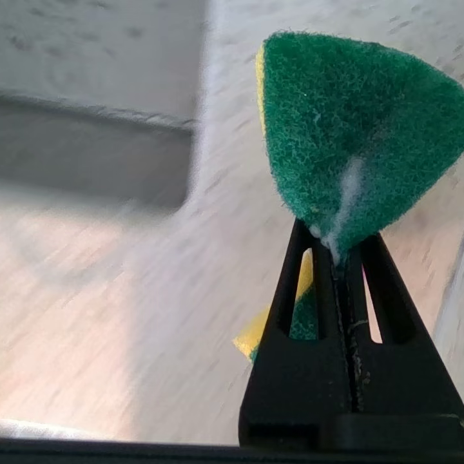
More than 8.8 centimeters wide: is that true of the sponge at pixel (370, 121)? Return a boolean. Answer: False
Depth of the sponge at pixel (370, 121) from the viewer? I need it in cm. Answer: 10.2
